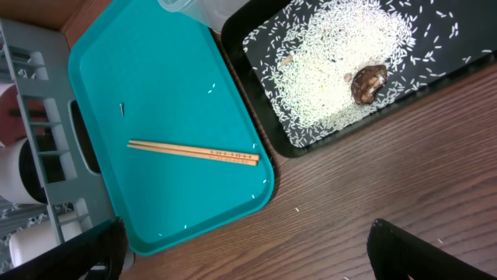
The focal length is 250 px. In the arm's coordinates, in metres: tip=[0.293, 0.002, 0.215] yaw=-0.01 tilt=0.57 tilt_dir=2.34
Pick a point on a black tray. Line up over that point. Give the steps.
Black tray: at (482, 31)
Where the gripper would land: (325, 163)
Error right in the image ≈ 0.139 m
Error up in the image ≈ 0.132 m
Image right, in the arm's axes = (cos(yaw), sin(yaw)) = (cos(-0.01), sin(-0.01)) = (1.000, -0.010)
Image up, in the arm's axes = (-sin(yaw), cos(yaw)) = (0.010, 1.000)
Move = error right × image right + error up × image up = 0.139 × (1.000, -0.010) + 0.132 × (0.010, 1.000) = (0.140, 0.131) m
Target = tip + move = (0.293, 0.002) + (0.140, 0.131) = (0.433, 0.133) m
Distance to move = √(0.140² + 0.131²) = 0.192 m
Lined up already (within 0.02 m)? 0.192 ≥ 0.02, so no
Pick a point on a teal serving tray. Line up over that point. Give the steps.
Teal serving tray: at (147, 65)
Where the gripper would land: (325, 163)
Error right in the image ≈ -0.284 m
Error up in the image ≈ 0.143 m
Image right, in the arm's axes = (cos(yaw), sin(yaw)) = (cos(-0.01), sin(-0.01)) = (1.000, -0.010)
Image up, in the arm's axes = (-sin(yaw), cos(yaw)) = (0.010, 1.000)
Move = error right × image right + error up × image up = -0.284 × (1.000, -0.010) + 0.143 × (0.010, 1.000) = (-0.283, 0.146) m
Target = tip + move = (0.293, 0.002) + (-0.283, 0.146) = (0.010, 0.148) m
Distance to move = √((-0.283)² + 0.146²) = 0.318 m
Lined up already (within 0.02 m)? 0.318 ≥ 0.02, so no
